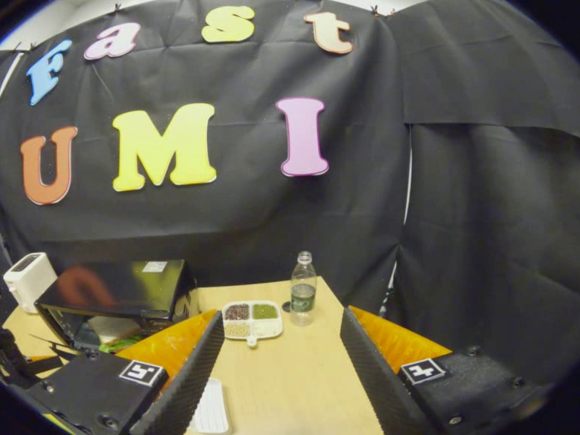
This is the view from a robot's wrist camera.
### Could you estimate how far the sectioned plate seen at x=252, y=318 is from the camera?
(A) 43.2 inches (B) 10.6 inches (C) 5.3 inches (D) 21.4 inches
(D) 21.4 inches

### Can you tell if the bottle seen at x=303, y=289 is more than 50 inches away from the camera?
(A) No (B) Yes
(A) No

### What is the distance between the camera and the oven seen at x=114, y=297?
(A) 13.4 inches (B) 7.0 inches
(A) 13.4 inches

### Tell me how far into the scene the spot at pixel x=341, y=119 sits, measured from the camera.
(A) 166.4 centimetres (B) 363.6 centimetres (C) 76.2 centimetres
(C) 76.2 centimetres

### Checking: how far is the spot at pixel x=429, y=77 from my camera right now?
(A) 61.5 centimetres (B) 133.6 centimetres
(A) 61.5 centimetres

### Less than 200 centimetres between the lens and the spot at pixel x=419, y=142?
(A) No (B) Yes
(B) Yes

